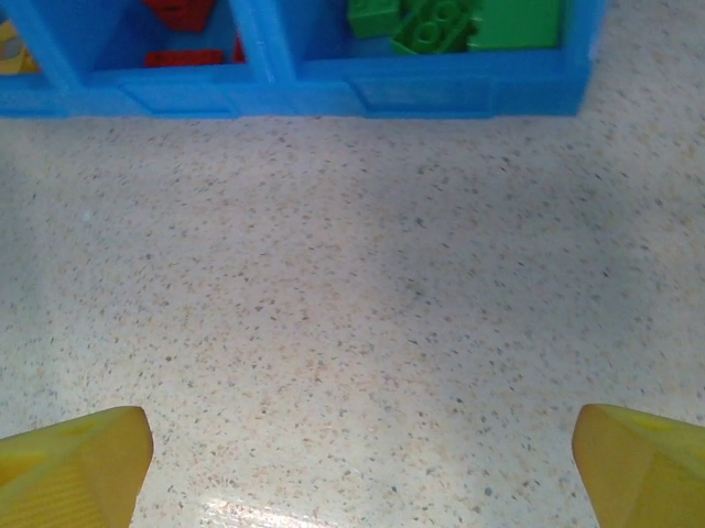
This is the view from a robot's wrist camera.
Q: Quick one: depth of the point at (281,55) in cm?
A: 21.3 cm
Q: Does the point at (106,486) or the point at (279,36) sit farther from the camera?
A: The point at (279,36)
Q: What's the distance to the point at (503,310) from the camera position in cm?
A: 22.4 cm
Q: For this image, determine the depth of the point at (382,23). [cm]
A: 26.3 cm
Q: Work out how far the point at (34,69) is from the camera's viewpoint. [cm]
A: 33.3 cm
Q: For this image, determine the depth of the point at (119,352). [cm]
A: 29.0 cm
